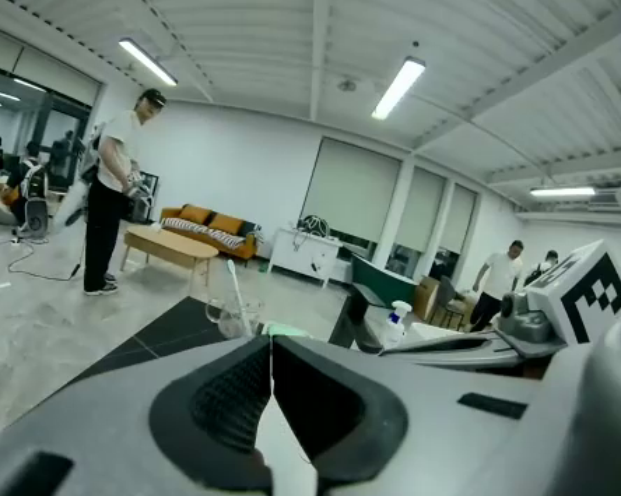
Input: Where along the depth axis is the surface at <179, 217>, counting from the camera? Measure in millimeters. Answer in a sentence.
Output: Along the camera's viewing axis, the surface at <179, 217> is 3206mm out.
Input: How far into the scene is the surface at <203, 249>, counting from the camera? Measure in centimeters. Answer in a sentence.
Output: Looking through the camera, the surface at <203, 249> is about 187.3cm away.
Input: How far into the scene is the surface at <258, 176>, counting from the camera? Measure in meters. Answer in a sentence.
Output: Seen from the camera, the surface at <258, 176> lies at a depth of 3.617m.
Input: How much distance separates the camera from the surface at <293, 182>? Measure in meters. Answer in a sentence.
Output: From the lens, the surface at <293, 182> is about 3.705m away.
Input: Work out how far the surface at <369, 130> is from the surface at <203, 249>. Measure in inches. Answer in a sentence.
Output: The direct distance between the surface at <369, 130> and the surface at <203, 249> works out to 130.7in.
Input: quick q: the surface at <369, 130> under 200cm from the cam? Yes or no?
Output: no
